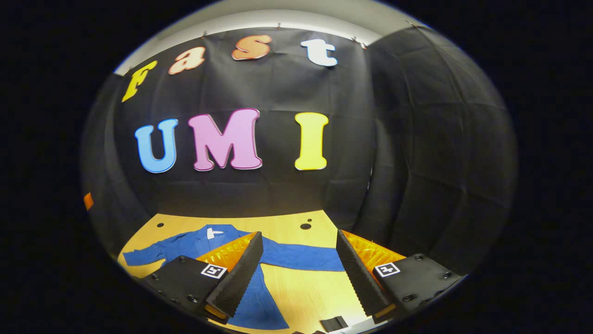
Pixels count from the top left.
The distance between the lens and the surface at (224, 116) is 591 millimetres.
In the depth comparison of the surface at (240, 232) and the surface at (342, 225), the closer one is the surface at (240, 232).
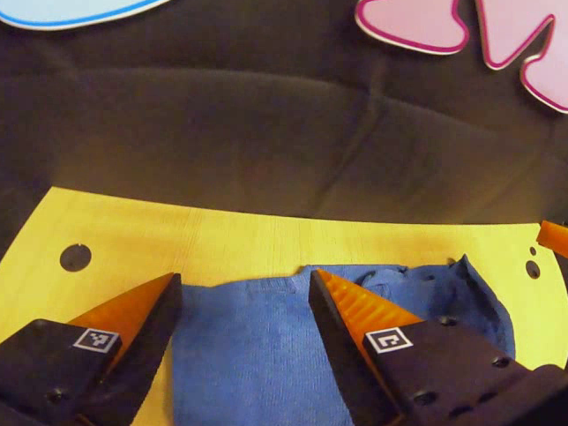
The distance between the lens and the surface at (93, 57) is 172 millimetres.
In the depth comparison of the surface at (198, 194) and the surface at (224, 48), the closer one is the surface at (224, 48).
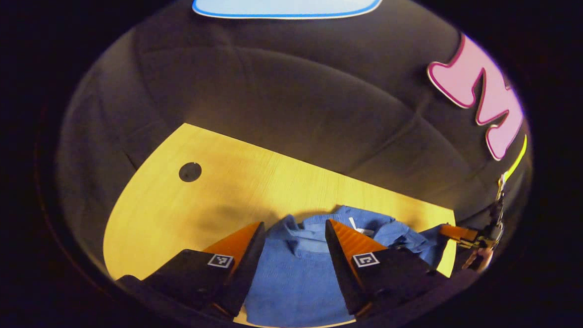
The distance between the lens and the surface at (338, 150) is 289 millimetres.
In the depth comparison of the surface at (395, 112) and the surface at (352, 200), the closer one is the surface at (395, 112).
